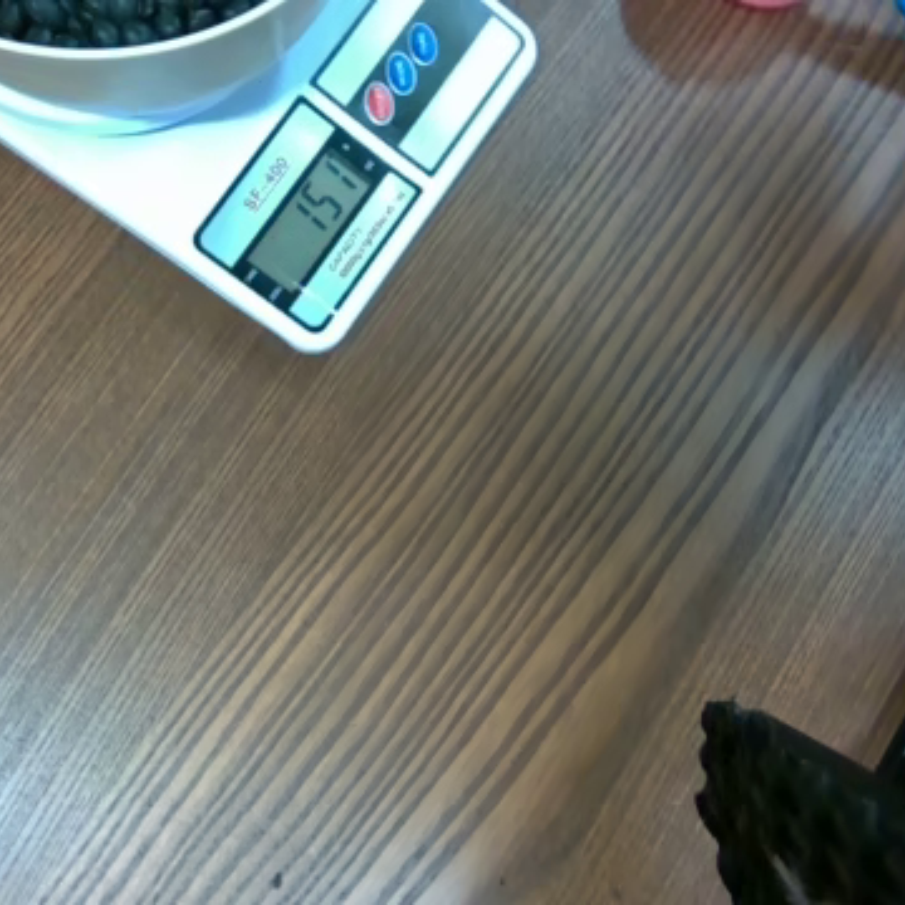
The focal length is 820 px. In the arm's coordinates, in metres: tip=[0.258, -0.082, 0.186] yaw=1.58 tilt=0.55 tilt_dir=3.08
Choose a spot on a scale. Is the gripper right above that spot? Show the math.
Scale: at (280, 187)
Where the gripper would land: (313, 602)
Gap right in the image ≈ -0.014 m
Gap up in the image ≈ 0.144 m
Image right, in the arm's axes = (cos(yaw), sin(yaw)) = (cos(1.58), sin(1.58)) = (-0.009, 1.000)
Image up, in the arm's axes = (-sin(yaw), cos(yaw)) = (-1.000, -0.009)
Move = gap right * image right + gap up * image up = -0.014 * (-0.009, 1.000) + 0.144 * (-1.000, -0.009) = (-0.144, -0.015) m
Target = tip + move = (0.258, -0.082) + (-0.144, -0.015) = (0.114, -0.097) m
Length of the move = sqrt((-0.144)^2 + (-0.015)^2) = 0.145 m
Lined up (within 0.02 m)? 0.145 >= 0.02, so no
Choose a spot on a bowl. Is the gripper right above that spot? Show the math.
Bowl: at (147, 79)
Where the gripper would land: (313, 602)
Gap right in the image ≈ -0.046 m
Gap up in the image ≈ 0.139 m
Image right, in the arm's axes = (cos(yaw), sin(yaw)) = (cos(1.58), sin(1.58)) = (-0.009, 1.000)
Image up, in the arm's axes = (-sin(yaw), cos(yaw)) = (-1.000, -0.009)
Move = gap right * image right + gap up * image up = -0.046 * (-0.009, 1.000) + 0.139 * (-1.000, -0.009) = (-0.139, -0.047) m
Target = tip + move = (0.258, -0.082) + (-0.139, -0.047) = (0.119, -0.129) m
Length of the move = sqrt((-0.139)^2 + (-0.047)^2) = 0.147 m
Lined up (within 0.02 m)? 0.147 >= 0.02, so no
